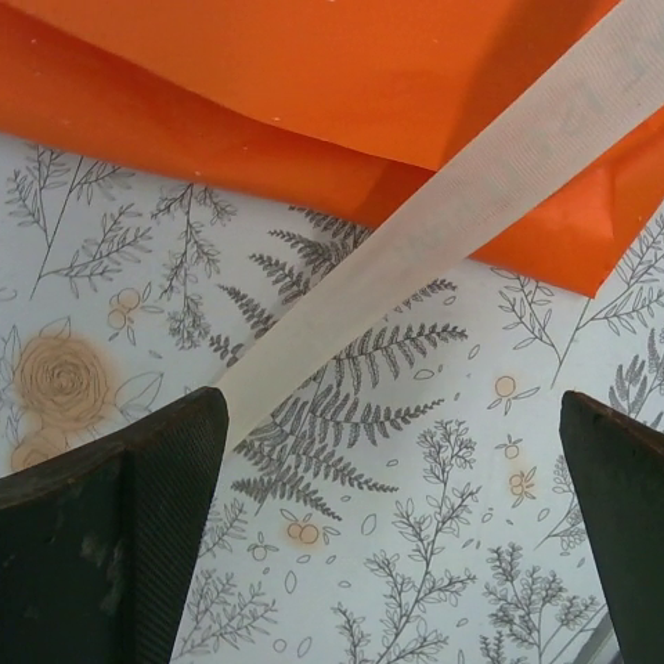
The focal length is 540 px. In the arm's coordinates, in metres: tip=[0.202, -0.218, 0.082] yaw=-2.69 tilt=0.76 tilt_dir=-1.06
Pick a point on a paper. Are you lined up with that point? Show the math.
Paper: pixel (364, 69)
Spot straight below the gripper: (403, 360)
Gap right in the picture ≈ -0.009 m
Gap up in the picture ≈ 0.096 m
Picture right, in the arm's axes = (cos(yaw), sin(yaw)) = (cos(-2.69), sin(-2.69)) = (-0.900, -0.436)
Picture up, in the arm's axes = (-sin(yaw), cos(yaw)) = (0.436, -0.900)
Move = gap right × picture right + gap up × picture up = -0.009 × (-0.900, -0.436) + 0.096 × (0.436, -0.900) = (0.050, -0.082) m
Target = tip + move = (0.202, -0.218) + (0.050, -0.082) = (0.252, -0.300) m
Distance to move = √(0.050² + (-0.082)²) = 0.096 m
Lined up (within 0.02 m)? 0.096 ≥ 0.02, so no
